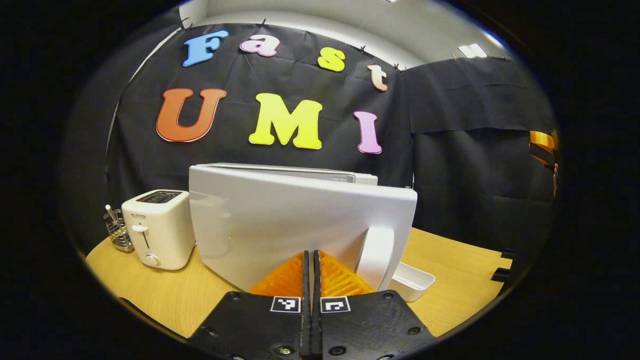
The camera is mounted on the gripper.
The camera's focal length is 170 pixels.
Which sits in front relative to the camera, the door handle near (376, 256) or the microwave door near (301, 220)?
the door handle
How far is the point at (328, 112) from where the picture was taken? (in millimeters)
796 millimeters
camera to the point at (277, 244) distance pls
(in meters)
0.16 meters
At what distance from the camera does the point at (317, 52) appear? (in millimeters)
721 millimeters
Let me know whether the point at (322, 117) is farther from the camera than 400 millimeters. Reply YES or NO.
YES
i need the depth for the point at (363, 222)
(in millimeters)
134 millimeters
